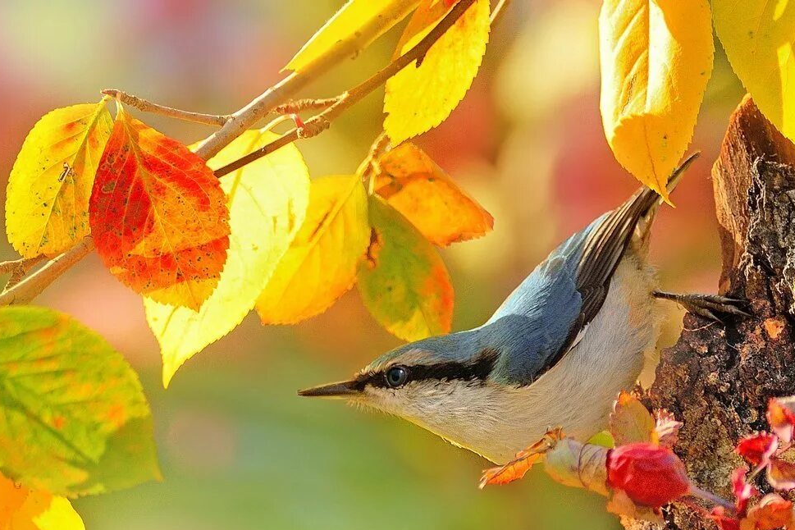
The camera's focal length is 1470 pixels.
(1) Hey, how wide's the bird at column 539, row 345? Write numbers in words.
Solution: Four centimetres.
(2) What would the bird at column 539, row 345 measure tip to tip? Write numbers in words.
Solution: Twelve centimetres.
